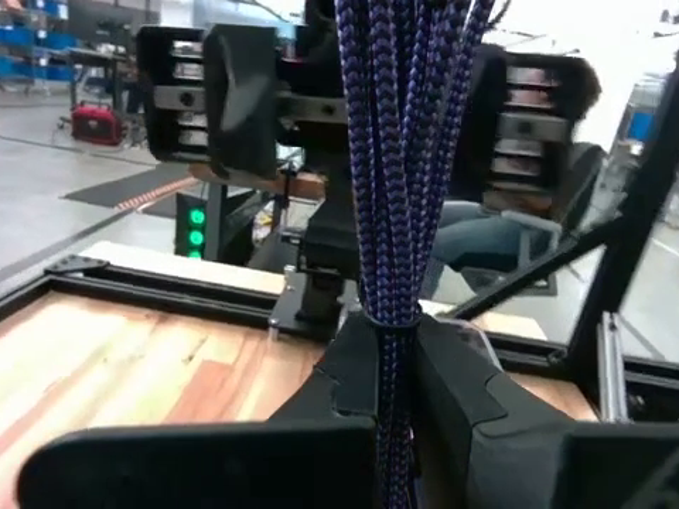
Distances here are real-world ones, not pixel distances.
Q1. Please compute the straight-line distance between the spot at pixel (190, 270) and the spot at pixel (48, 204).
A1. ~3.10 m

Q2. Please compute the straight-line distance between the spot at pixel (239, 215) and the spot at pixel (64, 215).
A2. ~1.64 m

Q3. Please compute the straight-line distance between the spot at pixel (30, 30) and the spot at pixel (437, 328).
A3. ~6.57 m

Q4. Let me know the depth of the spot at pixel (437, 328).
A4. ~0.09 m

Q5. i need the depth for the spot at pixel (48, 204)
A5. ~3.25 m

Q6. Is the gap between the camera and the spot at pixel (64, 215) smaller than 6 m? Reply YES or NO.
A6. YES

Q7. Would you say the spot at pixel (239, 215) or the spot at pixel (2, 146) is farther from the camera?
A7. the spot at pixel (2, 146)

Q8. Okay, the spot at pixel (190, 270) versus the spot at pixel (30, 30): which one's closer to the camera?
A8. the spot at pixel (190, 270)

